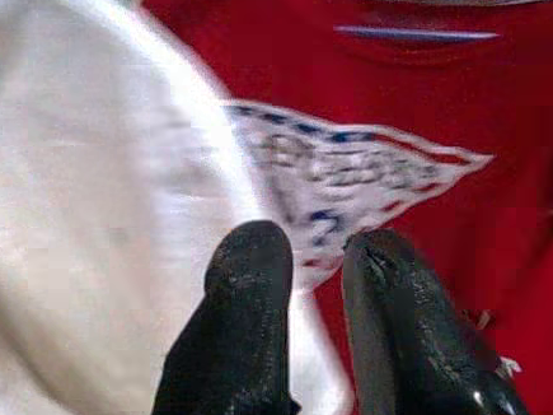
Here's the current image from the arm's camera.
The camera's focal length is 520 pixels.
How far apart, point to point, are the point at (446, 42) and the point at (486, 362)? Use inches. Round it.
It's about 13 in.
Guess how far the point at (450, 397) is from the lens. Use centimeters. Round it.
Estimated at 6 cm.
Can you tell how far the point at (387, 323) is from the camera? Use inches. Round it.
Somewhere near 3 in.
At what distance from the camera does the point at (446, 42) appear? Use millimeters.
The camera is 358 mm from the point at (446, 42).
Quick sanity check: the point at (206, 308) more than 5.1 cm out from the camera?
yes
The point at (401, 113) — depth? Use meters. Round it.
0.40 m, roughly.
